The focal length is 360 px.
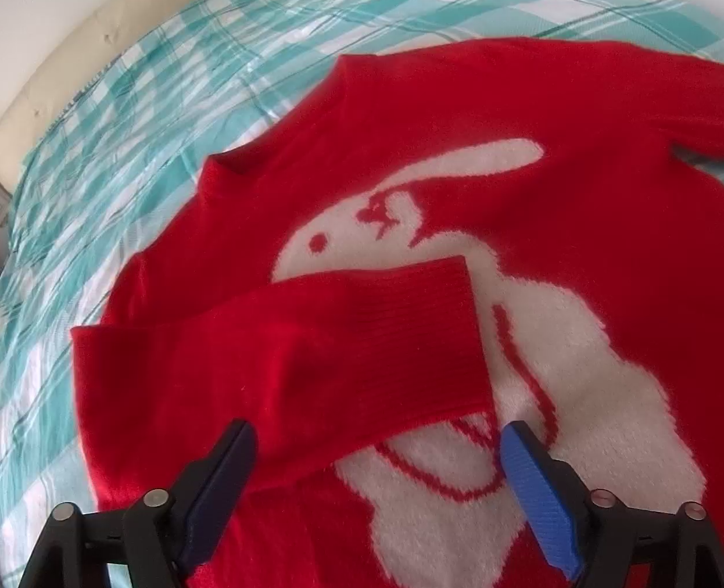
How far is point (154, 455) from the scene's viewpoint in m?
0.150

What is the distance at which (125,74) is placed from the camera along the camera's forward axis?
2.796ft

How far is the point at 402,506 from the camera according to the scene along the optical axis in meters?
0.106

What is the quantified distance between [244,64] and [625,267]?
62.8 cm

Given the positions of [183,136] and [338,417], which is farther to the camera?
[183,136]

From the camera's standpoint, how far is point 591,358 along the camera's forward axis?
10.5 centimetres

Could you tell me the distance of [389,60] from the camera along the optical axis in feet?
0.749

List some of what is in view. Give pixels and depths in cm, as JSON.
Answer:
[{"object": "rabbit", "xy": [554, 361], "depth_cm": 11.0}, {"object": "folded sleeve", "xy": [321, 361], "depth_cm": 14.2}]

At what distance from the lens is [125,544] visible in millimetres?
47

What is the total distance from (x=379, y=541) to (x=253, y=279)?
13.9 cm

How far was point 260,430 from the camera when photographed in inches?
5.41

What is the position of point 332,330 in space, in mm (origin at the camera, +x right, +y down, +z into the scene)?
(-12, 15, 148)

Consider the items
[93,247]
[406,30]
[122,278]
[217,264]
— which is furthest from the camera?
[93,247]

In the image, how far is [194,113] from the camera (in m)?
0.462

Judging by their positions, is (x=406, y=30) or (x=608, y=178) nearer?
(x=608, y=178)

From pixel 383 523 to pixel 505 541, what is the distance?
4.2 cm

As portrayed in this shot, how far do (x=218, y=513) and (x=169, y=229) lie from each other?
0.230 metres

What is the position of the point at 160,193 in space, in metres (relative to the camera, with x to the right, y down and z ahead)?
(-0.196, -0.102, 0.302)
